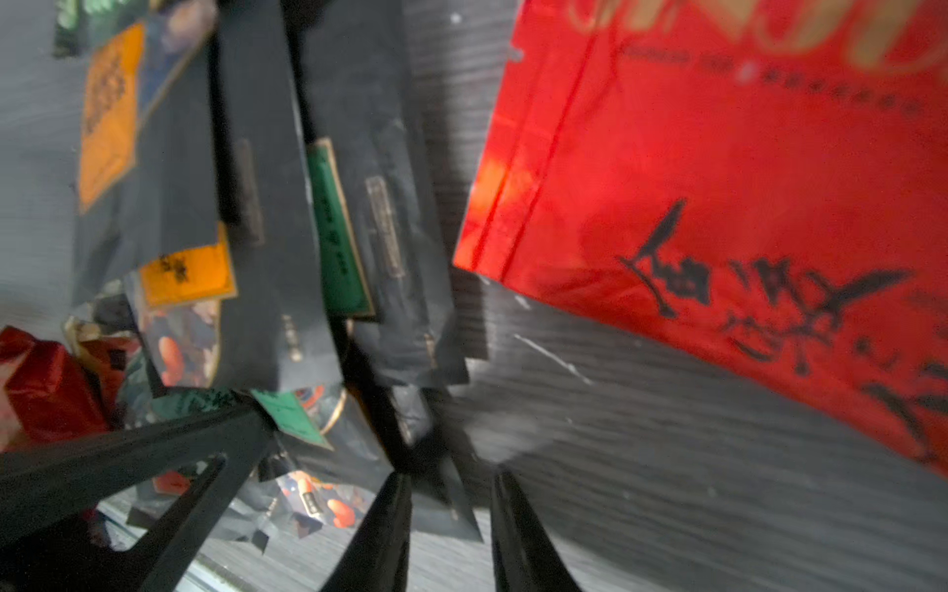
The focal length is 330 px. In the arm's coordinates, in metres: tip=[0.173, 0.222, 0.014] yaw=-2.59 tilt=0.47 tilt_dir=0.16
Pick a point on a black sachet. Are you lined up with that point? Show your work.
Black sachet: pixel (452, 512)
Spot straight below the gripper: (463, 486)
Gap right in the picture: about -0.002 m
Gap up in the picture: about -0.008 m
Picture right, in the arm's axes = (cos(yaw), sin(yaw)) = (cos(-2.59), sin(-2.59)) = (-0.852, -0.524)
Picture up, in the arm's axes = (-sin(yaw), cos(yaw)) = (0.524, -0.852)
Move = gap right * picture right + gap up * picture up = -0.002 * (-0.852, -0.524) + (-0.008) * (0.524, -0.852) = (-0.002, 0.008) m
New position = tip + move = (0.173, 0.222) + (-0.002, 0.008) = (0.171, 0.230) m
Length of the move = sqrt((-0.002)^2 + 0.008^2) = 0.008 m
Lined up (within 0.02 m)? 0.008 < 0.02, so yes
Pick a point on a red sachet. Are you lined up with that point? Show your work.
Red sachet: pixel (718, 204)
Spot straight below the gripper: (463, 486)
Gap right in the picture: about 0.046 m
Gap up in the picture: about 0.074 m
Picture right, in the arm's axes = (cos(yaw), sin(yaw)) = (cos(-2.59), sin(-2.59)) = (-0.852, -0.524)
Picture up, in the arm's axes = (-sin(yaw), cos(yaw)) = (0.524, -0.852)
Move = gap right * picture right + gap up * picture up = 0.046 * (-0.852, -0.524) + 0.074 * (0.524, -0.852) = (0.000, -0.087) m
New position = tip + move = (0.173, 0.222) + (0.000, -0.087) = (0.173, 0.135) m
Length of the move = sqrt(0.000^2 + (-0.087)^2) = 0.087 m
Lined up (within 0.02 m)? 0.087 >= 0.02, so no
